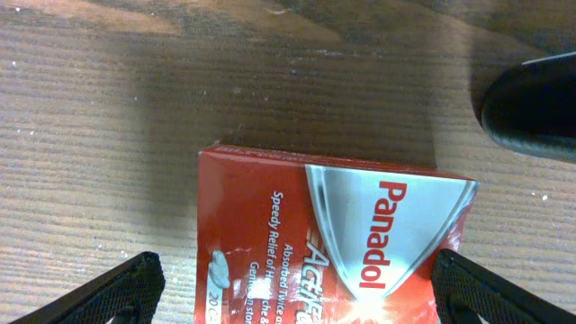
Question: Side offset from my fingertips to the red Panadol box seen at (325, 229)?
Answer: Right: 1.2cm

